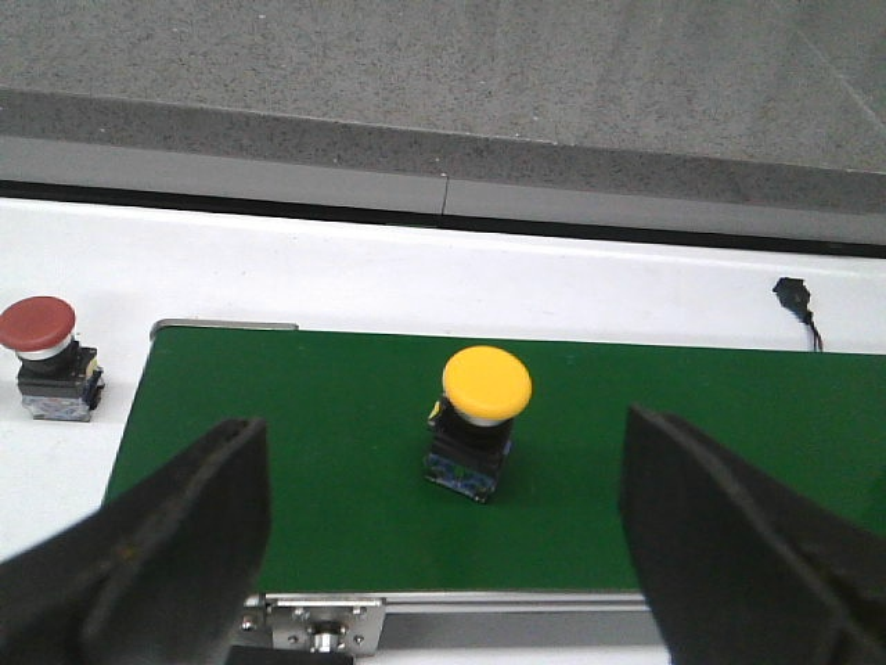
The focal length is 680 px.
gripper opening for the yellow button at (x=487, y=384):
4 cm
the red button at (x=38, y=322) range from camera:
37 cm
